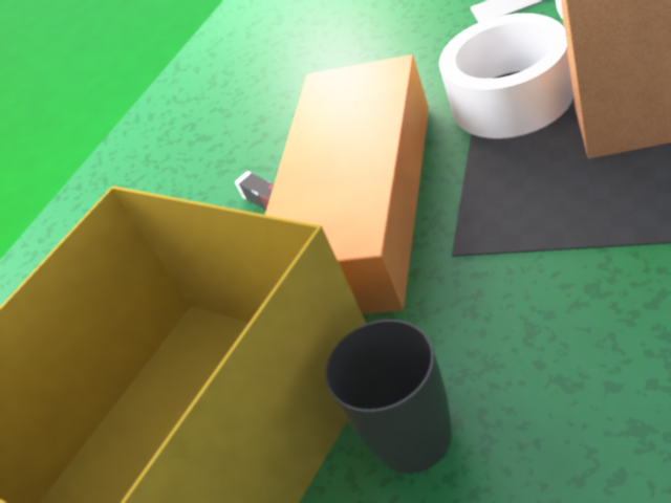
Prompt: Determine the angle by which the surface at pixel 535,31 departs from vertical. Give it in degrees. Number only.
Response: 0

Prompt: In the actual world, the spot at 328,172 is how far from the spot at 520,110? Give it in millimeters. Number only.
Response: 157

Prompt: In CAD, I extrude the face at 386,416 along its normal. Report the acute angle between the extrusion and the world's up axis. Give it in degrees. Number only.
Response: 89

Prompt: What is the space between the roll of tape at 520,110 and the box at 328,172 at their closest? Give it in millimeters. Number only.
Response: 21

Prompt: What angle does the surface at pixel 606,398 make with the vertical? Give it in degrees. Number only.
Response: 90

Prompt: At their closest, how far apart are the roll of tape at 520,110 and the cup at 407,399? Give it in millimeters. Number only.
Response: 242

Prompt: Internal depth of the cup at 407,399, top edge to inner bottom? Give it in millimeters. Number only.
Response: 72

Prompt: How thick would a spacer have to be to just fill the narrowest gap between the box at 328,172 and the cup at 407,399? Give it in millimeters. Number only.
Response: 70

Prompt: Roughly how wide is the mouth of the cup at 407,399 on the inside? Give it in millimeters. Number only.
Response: 57

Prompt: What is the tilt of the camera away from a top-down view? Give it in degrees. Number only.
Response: 48

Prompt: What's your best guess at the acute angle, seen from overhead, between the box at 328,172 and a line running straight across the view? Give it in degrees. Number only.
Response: 81

